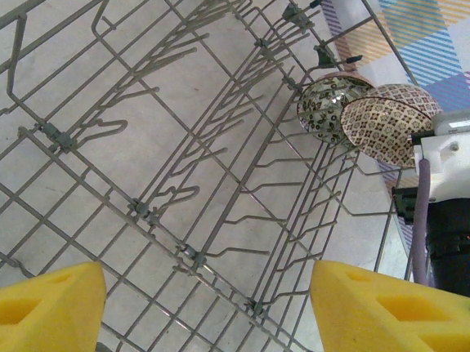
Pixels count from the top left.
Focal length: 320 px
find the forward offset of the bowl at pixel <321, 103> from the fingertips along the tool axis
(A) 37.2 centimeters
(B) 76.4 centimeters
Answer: A
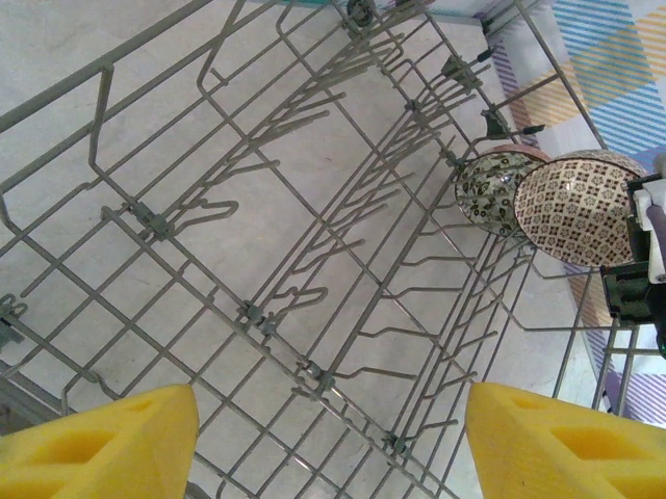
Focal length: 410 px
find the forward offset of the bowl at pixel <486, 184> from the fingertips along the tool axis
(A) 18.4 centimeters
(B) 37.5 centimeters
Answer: B
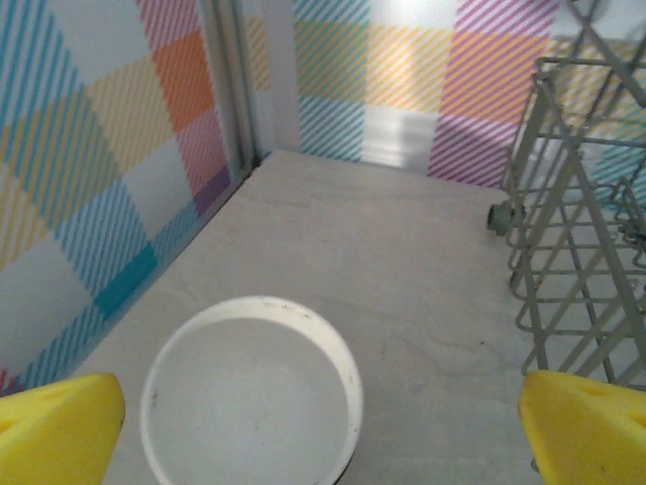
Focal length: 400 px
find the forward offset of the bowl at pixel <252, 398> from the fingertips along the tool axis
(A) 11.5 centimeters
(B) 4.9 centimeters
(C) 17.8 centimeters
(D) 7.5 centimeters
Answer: A
